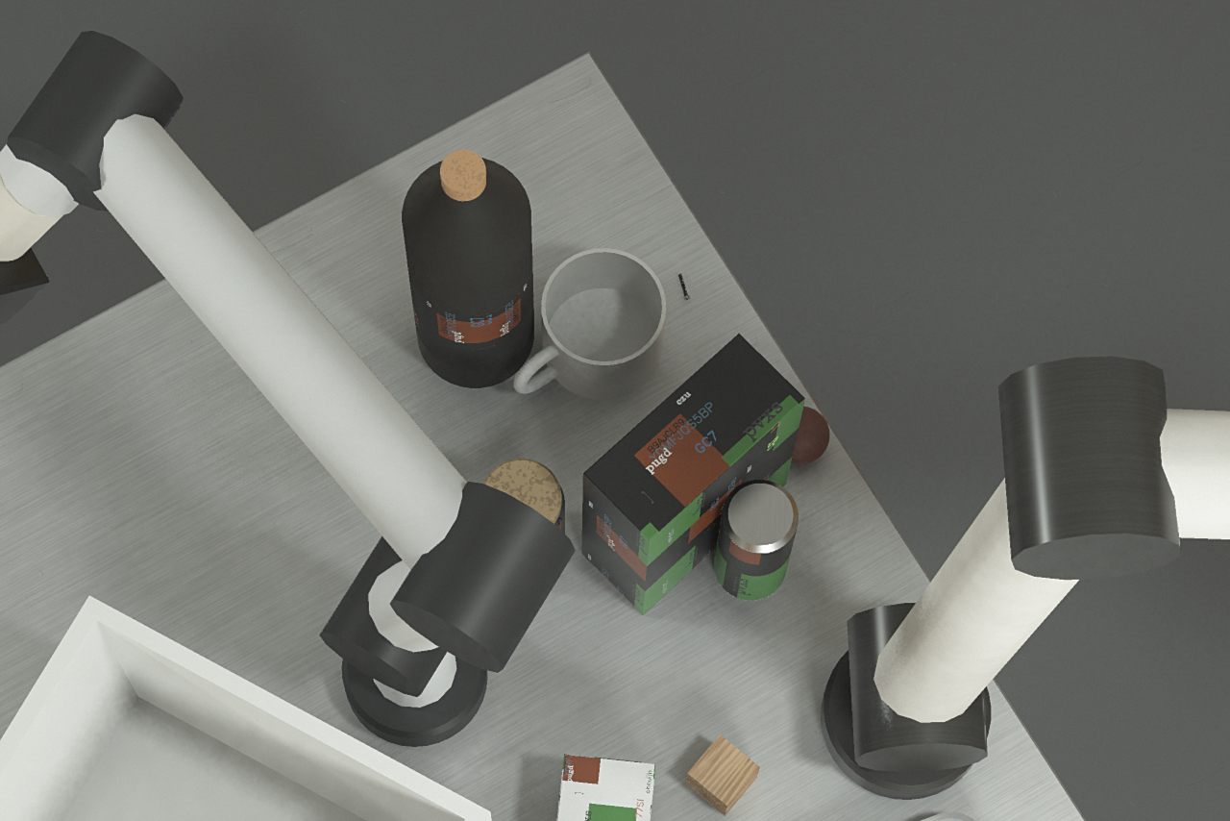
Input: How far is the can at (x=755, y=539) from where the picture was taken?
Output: 2.17 m
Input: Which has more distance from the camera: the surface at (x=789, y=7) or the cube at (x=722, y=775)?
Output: the surface at (x=789, y=7)
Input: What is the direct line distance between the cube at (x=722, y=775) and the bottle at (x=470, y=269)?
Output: 0.40 m
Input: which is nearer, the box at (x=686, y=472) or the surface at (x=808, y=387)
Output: the box at (x=686, y=472)
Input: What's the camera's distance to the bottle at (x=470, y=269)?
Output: 2.12 m
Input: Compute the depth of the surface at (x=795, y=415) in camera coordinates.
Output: 2.16 m
